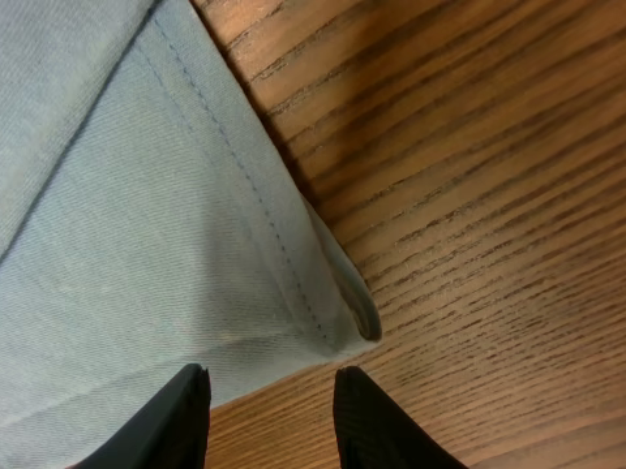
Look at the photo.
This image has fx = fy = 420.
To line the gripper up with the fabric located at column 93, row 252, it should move 0.052 meters left and 0.015 meters up.
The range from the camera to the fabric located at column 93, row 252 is 0.124 meters.
